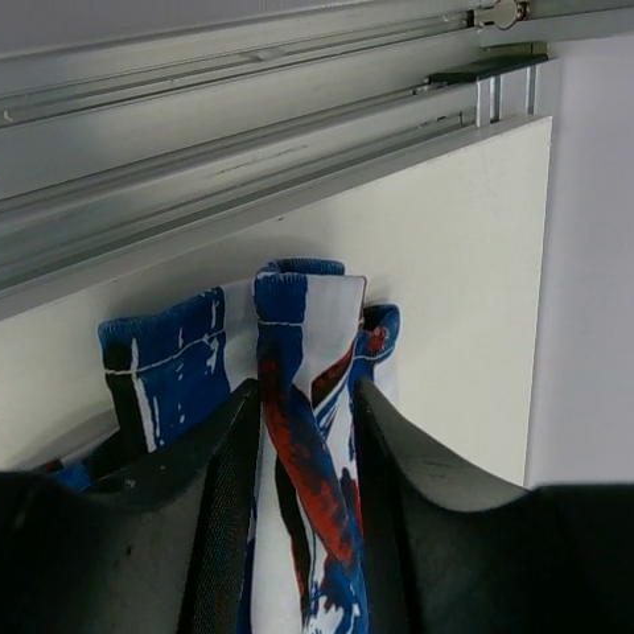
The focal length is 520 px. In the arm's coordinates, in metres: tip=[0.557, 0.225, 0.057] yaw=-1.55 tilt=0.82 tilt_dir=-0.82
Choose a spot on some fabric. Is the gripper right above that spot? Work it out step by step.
Fabric: pixel (292, 329)
Going straight down, the gripper lands at: (291, 377)
Offset right in the image ~ 0.002 m
Offset up in the image ~ 0.015 m
Image right, in the arm's axes = (cos(yaw), sin(yaw)) = (cos(-1.55), sin(-1.55)) = (0.021, -1.000)
Image up, in the arm's axes = (-sin(yaw), cos(yaw)) = (1.000, 0.021)
Move = offset right * image right + offset up * image up = 0.002 * (0.021, -1.000) + 0.015 * (1.000, 0.021) = (0.015, -0.002) m
New position = tip + move = (0.557, 0.225) + (0.015, -0.002) = (0.572, 0.223) m
Distance to move = sqrt(0.015**2 + (-0.002)**2) = 0.015 m
Lined up (within 0.02 m)? 0.015 < 0.02, so yes
